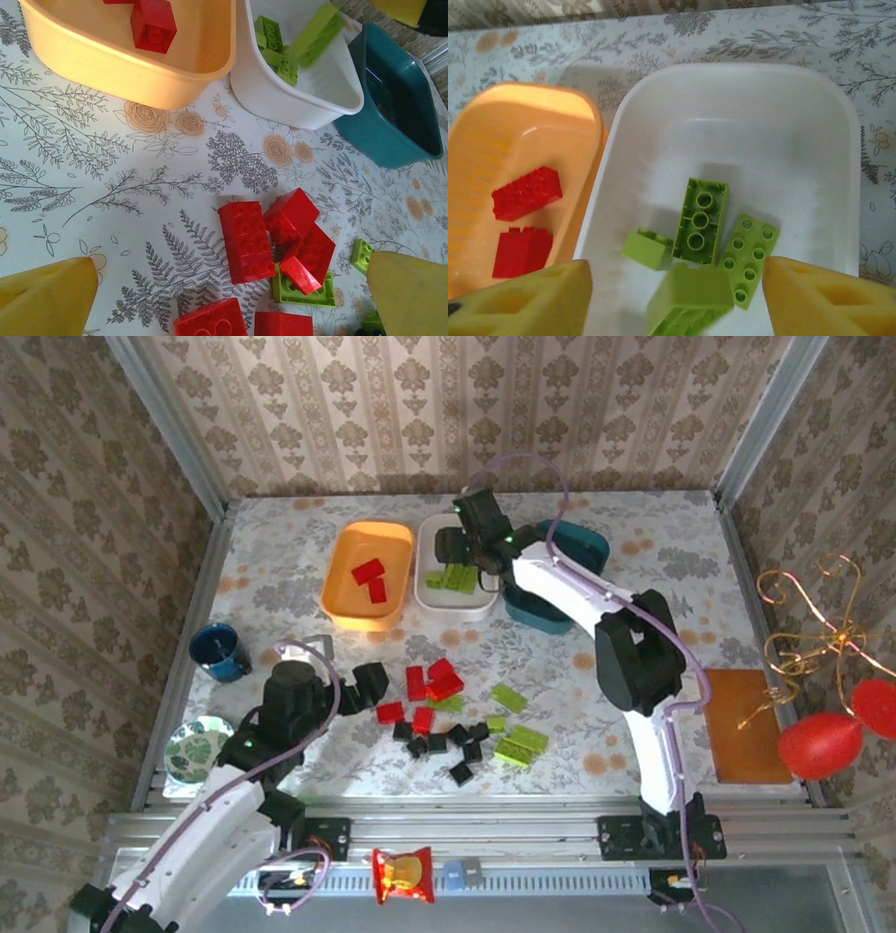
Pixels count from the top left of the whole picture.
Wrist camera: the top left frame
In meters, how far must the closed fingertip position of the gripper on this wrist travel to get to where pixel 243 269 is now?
0.122

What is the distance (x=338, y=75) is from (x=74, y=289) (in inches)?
14.63

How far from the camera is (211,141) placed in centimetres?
26.8

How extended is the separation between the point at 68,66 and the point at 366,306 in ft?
1.148

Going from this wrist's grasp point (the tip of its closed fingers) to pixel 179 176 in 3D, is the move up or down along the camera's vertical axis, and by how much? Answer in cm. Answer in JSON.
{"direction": "up", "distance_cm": 2.7}

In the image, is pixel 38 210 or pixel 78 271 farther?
pixel 38 210

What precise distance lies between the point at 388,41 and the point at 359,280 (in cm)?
41.3

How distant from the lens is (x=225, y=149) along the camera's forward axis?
0.893ft

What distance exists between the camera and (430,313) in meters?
0.066

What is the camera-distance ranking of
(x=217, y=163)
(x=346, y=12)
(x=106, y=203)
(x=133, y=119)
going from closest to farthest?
1. (x=106, y=203)
2. (x=133, y=119)
3. (x=217, y=163)
4. (x=346, y=12)

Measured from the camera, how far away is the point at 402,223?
0.376 meters

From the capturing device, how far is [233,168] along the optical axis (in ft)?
0.877

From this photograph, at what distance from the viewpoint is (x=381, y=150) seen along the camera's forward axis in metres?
0.373

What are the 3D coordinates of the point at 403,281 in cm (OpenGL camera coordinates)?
(5.0, -3.1, -7.5)

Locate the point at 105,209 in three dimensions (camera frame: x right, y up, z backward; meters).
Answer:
(-0.087, -0.030, -0.195)

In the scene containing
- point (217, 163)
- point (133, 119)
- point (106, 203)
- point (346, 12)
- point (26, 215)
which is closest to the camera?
point (26, 215)

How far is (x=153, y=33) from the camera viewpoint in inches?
9.98

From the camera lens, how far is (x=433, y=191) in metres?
0.463

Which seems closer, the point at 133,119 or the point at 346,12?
the point at 133,119

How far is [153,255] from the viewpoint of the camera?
198 mm

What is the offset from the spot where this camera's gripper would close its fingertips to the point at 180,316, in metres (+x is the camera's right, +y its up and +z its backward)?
(-0.032, -0.062, -0.084)

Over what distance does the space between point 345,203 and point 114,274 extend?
0.878ft

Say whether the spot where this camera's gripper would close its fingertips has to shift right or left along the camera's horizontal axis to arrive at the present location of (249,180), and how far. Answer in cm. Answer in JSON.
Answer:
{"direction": "right", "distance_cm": 2.1}

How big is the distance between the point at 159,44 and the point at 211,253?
0.668ft

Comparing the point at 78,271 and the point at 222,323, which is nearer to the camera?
the point at 78,271

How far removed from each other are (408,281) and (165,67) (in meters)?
0.177

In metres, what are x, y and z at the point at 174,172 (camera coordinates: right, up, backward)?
(-0.044, -0.003, -0.234)
